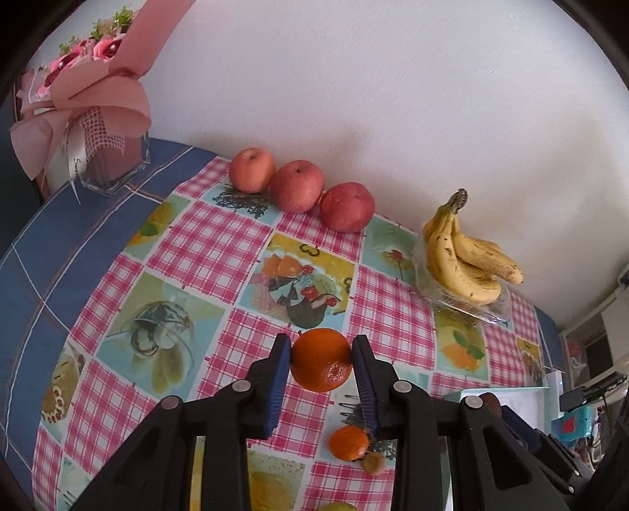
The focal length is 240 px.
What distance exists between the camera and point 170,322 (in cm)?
20.8

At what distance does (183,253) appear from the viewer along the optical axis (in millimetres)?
250

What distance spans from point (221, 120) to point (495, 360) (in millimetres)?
611

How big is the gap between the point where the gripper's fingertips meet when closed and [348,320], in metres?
0.142

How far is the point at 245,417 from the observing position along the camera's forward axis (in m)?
0.064

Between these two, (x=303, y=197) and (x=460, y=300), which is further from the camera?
(x=303, y=197)

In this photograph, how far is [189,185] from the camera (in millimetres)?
312

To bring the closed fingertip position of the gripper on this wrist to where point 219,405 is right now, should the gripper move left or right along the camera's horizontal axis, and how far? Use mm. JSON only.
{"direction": "left", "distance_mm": 30}

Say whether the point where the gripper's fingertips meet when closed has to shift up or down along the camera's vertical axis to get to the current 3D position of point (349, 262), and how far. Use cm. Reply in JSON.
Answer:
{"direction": "up", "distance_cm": 5.4}

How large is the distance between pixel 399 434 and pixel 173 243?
0.957 ft

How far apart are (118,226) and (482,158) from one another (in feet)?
1.787

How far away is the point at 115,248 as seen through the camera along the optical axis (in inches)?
8.83

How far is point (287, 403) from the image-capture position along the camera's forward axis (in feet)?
0.666

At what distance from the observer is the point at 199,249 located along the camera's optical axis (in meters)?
0.259

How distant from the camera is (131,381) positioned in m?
0.162

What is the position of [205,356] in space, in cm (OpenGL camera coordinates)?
(-10.8, -7.5, -20.3)

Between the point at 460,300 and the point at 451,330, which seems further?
the point at 451,330

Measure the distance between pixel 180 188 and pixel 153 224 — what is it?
76 millimetres

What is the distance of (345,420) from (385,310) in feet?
0.460

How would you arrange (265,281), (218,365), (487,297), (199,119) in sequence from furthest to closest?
1. (199,119)
2. (487,297)
3. (265,281)
4. (218,365)

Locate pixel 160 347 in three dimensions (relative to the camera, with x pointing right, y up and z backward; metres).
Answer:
(-0.153, -0.068, -0.192)

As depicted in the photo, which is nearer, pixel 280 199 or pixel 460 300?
pixel 460 300

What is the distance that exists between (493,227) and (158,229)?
0.536m

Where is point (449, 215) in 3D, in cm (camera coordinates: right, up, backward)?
(16.7, 7.8, -27.0)

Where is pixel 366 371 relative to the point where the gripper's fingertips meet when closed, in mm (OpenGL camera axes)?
(18, -1, 46)

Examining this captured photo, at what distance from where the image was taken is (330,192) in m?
0.317

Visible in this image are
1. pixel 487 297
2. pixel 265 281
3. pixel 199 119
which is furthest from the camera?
pixel 199 119
